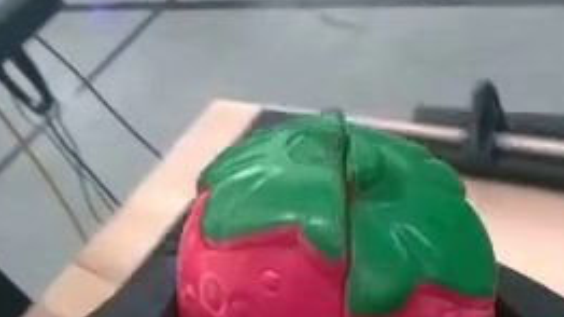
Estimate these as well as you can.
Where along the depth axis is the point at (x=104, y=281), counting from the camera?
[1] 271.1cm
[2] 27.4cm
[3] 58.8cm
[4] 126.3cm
3
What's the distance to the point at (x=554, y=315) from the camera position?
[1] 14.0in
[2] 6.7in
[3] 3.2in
3
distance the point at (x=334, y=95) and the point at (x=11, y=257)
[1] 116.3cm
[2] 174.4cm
1
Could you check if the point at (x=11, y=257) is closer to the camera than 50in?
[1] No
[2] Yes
1
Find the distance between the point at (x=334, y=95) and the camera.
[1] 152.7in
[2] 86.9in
2
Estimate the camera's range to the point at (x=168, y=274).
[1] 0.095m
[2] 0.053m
1
